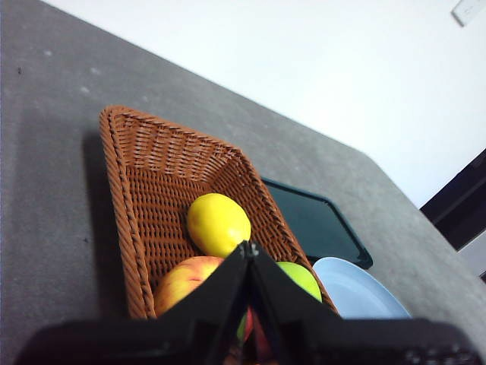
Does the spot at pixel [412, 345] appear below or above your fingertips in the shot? below
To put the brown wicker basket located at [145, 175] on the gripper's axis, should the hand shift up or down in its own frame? down
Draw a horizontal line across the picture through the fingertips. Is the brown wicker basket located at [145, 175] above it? yes
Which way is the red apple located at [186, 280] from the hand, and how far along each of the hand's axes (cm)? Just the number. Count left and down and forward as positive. (4.1, 6.9, 7.6)
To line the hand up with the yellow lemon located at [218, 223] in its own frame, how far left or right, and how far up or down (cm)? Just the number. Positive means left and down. (2.9, 7.8)
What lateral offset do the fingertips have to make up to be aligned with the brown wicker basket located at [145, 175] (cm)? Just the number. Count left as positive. 11.8
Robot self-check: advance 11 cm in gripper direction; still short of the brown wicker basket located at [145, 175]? yes
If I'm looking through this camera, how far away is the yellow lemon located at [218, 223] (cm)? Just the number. 32.5
